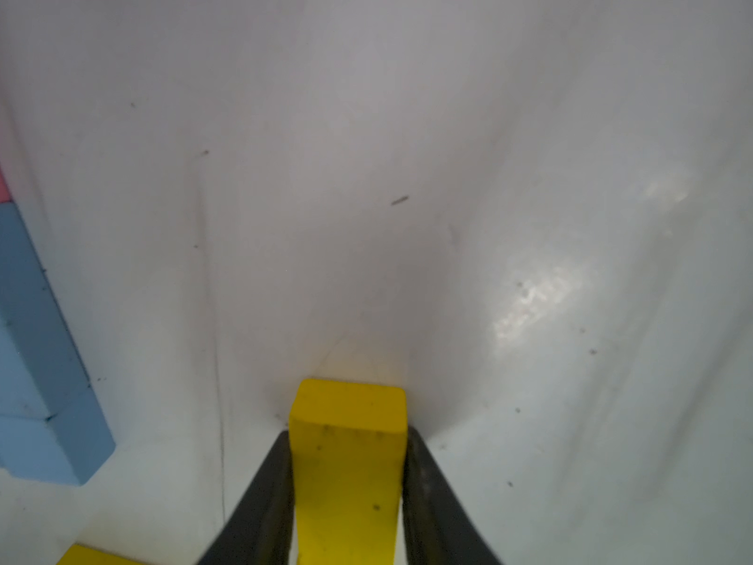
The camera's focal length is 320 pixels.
how much do i slide the jaws over and up or down so they're lined up on the small end block at pixel column 348, row 415 -> 0.0 cm to the right, 1.9 cm up
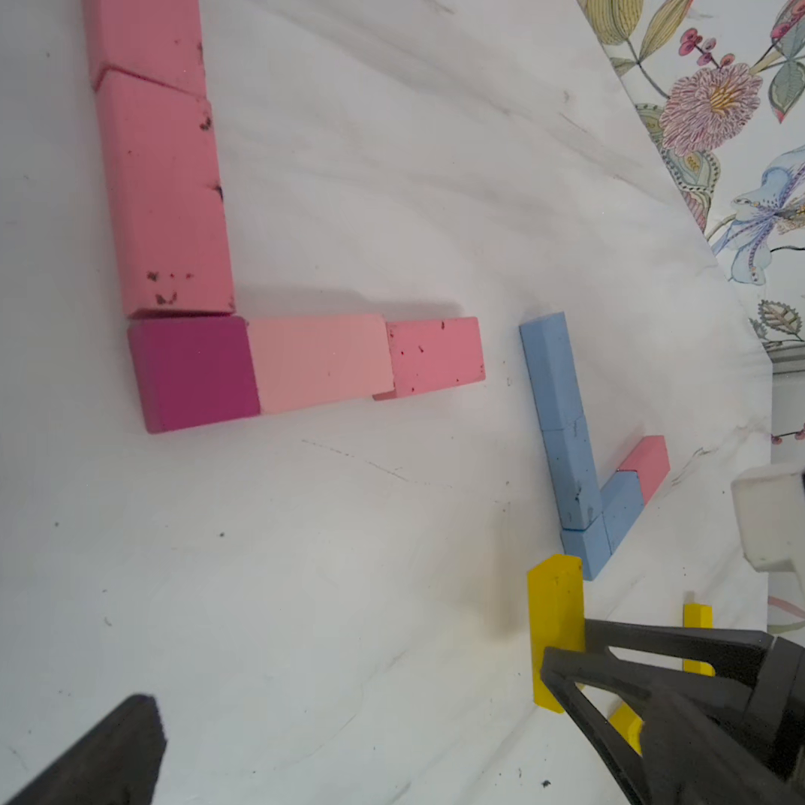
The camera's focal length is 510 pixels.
how much do i slide the jaws over and up or down so they're lined up on the magenta block at pixel column 192, row 375 -> 6.1 cm to the left, 3.7 cm up
